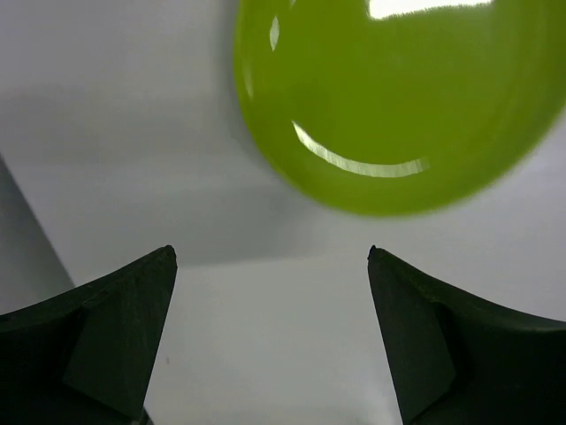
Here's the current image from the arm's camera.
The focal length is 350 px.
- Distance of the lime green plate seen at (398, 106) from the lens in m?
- 0.169 m
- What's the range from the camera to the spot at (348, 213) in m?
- 0.205 m
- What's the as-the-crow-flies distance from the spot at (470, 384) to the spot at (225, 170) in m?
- 0.153 m
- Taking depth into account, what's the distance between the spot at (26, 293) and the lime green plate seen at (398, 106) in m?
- 0.296 m
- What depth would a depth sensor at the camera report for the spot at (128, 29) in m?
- 0.157 m
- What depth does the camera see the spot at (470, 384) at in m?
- 0.068 m
